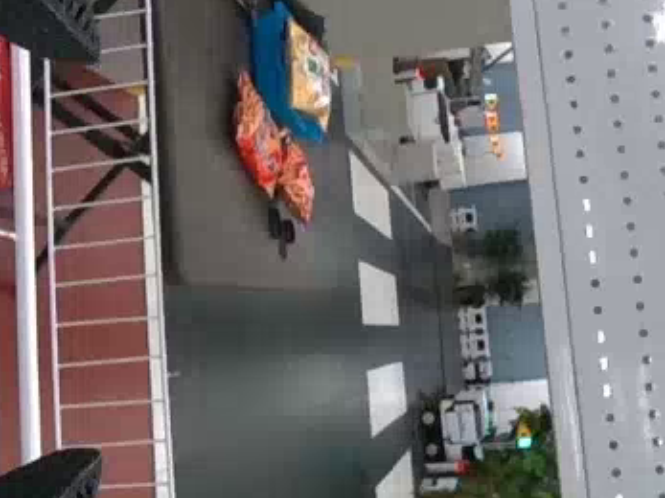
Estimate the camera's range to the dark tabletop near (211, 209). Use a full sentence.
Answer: Along the camera's viewing axis, the dark tabletop near (211, 209) is 135.6 centimeters out.
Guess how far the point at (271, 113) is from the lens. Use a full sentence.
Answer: In camera coordinates, the point at (271, 113) has a depth of 160.8 centimeters.
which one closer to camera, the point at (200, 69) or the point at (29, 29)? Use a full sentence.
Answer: Checking the point at (200, 69) against the point at (29, 29), the one with less depth is the point at (29, 29).
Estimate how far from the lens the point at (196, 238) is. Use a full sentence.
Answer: From the lens, the point at (196, 238) is about 128.4 centimeters away.
